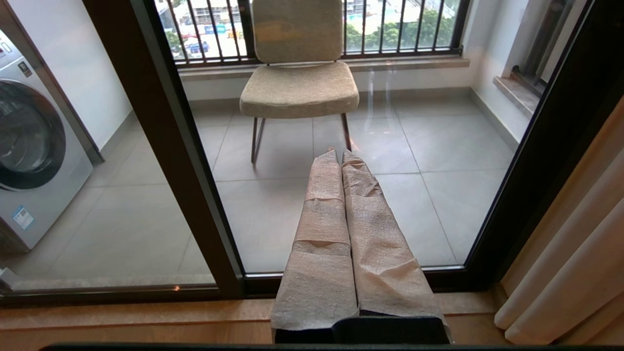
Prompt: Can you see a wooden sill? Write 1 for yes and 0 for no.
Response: 1

